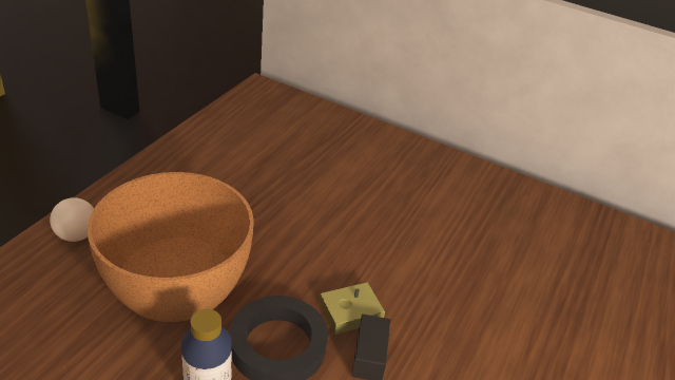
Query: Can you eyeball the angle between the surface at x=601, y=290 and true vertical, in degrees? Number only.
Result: 90
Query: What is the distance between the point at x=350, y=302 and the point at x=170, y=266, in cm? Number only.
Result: 23
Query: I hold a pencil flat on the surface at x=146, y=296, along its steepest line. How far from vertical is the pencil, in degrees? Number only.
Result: 7
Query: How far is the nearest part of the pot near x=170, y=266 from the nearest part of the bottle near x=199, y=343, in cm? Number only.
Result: 5
